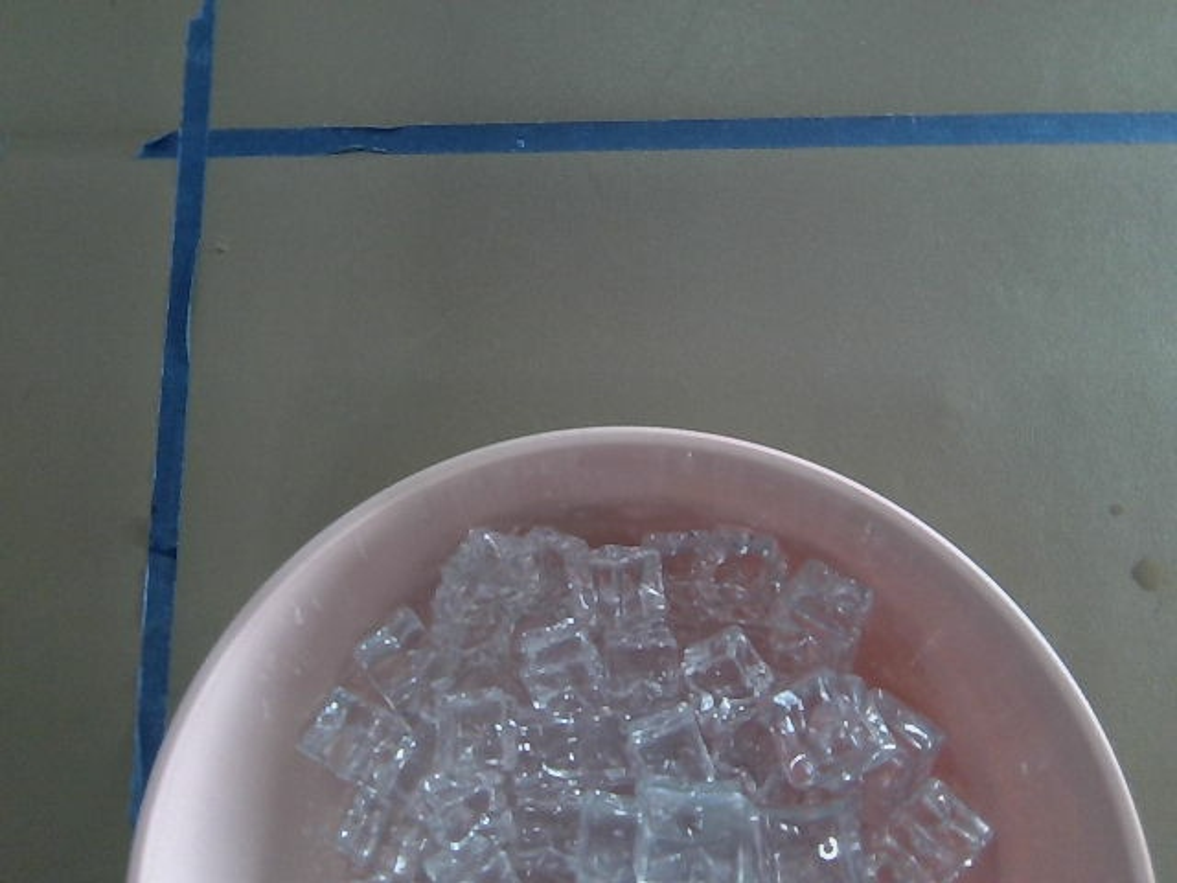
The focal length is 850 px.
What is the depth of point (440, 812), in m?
0.23
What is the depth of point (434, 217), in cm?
28.8
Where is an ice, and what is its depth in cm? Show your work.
Location: (602, 856)
Endpoints: (579, 836), (636, 840)
Apparent size = √((636 - 579)² + (840 - 836)²) = 57 px
Physical size ≈ 1.5 cm
Depth = focal length · physical size / apparent size = 850 · 1.5 / 57 = 22.4 cm
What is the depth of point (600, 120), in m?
0.29
